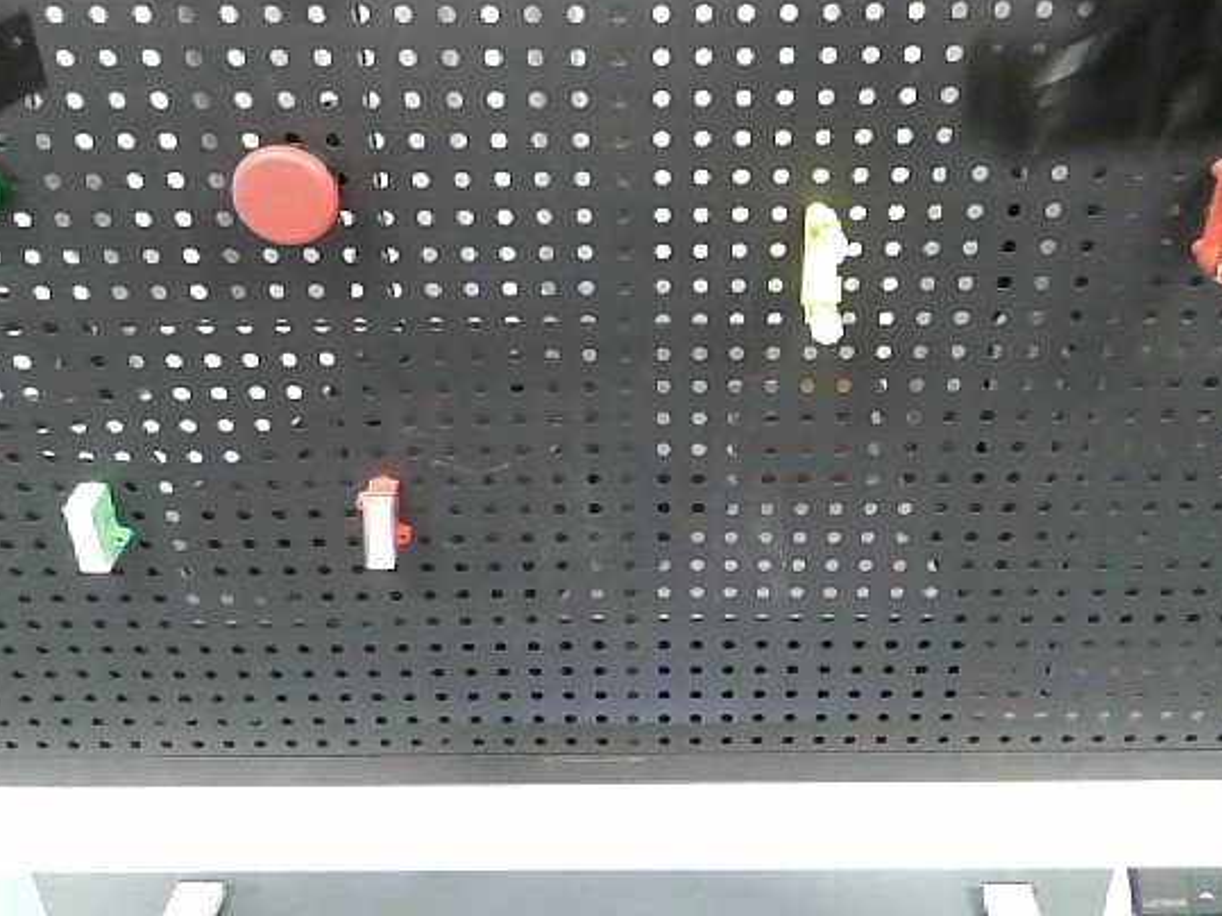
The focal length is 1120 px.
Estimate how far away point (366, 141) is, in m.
0.432
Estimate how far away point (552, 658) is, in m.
0.547
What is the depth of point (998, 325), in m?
0.473
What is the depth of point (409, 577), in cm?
52.7
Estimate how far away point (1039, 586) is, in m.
0.532
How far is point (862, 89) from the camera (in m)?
0.426
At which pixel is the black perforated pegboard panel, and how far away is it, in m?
(463, 307), 0.464 m
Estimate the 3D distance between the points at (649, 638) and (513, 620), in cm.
6.6
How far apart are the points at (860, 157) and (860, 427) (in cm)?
12.1
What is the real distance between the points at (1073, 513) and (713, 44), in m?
0.272
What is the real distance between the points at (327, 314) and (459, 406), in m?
0.068
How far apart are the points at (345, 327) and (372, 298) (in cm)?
2.0
